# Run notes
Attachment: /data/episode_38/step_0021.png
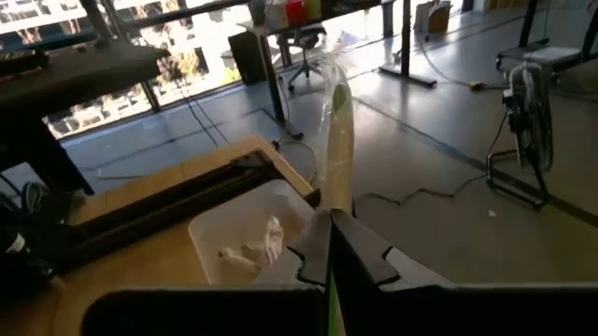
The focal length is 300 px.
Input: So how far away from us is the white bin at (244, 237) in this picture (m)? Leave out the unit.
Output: 0.4
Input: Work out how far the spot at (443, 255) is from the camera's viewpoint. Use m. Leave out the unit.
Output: 1.3
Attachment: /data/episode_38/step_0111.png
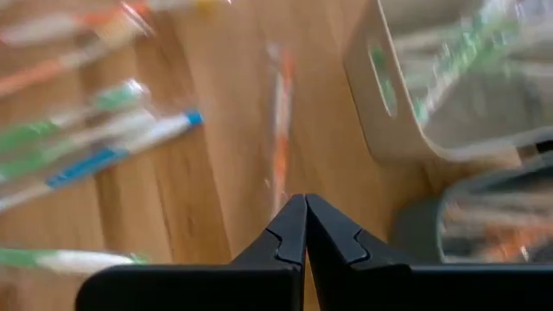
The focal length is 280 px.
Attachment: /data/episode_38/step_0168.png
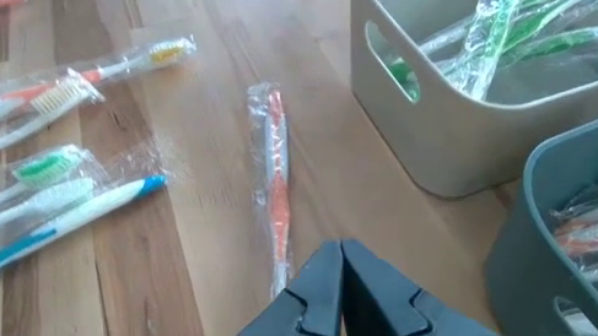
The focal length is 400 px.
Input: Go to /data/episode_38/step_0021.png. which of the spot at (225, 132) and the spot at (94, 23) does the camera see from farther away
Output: spot at (225, 132)
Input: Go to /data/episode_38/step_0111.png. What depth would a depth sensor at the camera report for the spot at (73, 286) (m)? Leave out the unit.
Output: 0.2
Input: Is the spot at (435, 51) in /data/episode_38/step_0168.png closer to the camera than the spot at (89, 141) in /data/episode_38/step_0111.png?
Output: no
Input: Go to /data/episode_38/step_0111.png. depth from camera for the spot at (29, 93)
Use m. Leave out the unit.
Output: 0.2
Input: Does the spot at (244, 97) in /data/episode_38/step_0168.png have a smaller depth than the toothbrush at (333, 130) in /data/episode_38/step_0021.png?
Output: no
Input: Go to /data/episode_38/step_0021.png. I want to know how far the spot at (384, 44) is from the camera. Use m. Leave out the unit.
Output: 3.8
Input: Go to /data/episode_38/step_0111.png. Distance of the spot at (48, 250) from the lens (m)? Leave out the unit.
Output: 0.2
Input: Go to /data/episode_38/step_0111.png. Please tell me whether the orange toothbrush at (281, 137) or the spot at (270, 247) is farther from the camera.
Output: orange toothbrush at (281, 137)
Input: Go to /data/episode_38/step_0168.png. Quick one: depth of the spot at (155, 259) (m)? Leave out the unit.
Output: 0.2
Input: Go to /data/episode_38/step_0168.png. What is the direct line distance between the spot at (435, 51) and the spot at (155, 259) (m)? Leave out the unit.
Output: 0.2
